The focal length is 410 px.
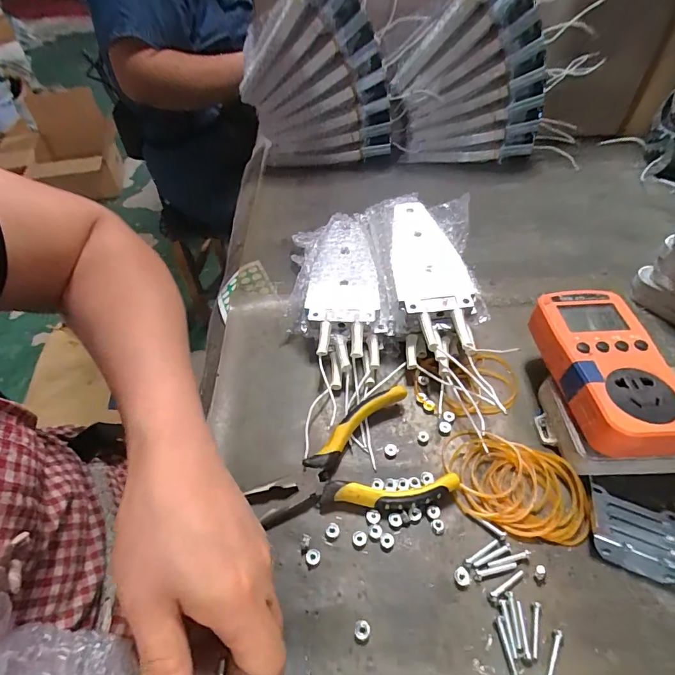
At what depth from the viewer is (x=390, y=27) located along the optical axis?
508 millimetres

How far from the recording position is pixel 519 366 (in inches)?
14.06

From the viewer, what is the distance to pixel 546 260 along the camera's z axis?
0.452 metres

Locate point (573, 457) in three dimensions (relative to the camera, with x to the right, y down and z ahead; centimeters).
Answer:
(16.5, 8.4, 28.5)

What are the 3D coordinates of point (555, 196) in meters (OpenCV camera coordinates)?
(0.287, -0.186, 0.537)

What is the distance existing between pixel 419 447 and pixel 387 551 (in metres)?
0.079

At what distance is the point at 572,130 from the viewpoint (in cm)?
57.3

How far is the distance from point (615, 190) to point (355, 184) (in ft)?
1.154

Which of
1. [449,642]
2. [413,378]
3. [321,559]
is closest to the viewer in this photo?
[449,642]

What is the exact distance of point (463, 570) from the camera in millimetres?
255

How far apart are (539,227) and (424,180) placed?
0.612ft

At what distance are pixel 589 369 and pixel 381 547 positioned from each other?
0.601 feet

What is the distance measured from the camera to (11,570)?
0.624ft

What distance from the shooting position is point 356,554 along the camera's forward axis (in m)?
0.265

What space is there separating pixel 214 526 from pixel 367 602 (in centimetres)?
11.8

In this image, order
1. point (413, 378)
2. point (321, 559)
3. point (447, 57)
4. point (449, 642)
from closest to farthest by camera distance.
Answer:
point (449, 642) < point (321, 559) < point (413, 378) < point (447, 57)

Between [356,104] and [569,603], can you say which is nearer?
[569,603]

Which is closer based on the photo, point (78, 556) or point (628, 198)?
point (78, 556)

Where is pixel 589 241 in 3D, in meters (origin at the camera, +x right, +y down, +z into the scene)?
(0.292, -0.111, 0.474)

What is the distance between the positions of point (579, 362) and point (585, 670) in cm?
17.8

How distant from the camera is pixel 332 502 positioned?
28.3 cm

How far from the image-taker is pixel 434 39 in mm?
496

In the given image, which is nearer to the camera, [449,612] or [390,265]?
[449,612]
